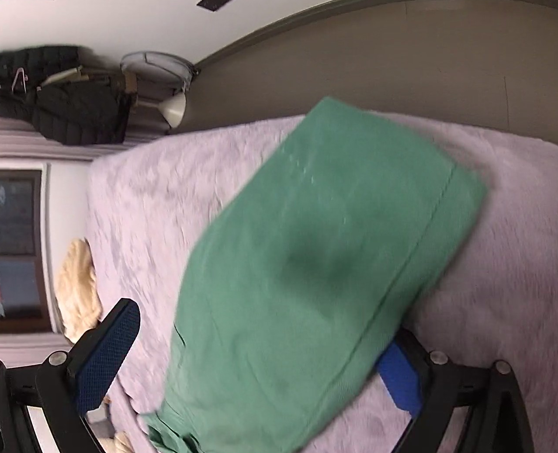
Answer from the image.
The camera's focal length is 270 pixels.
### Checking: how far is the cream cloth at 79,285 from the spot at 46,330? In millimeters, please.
1246

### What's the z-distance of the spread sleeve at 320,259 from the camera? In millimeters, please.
123

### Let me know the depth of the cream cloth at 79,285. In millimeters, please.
953

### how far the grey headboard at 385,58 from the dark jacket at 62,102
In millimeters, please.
1390

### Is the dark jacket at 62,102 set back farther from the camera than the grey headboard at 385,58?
yep

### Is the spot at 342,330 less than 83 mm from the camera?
nope

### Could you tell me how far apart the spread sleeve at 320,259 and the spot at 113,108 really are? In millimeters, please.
1403

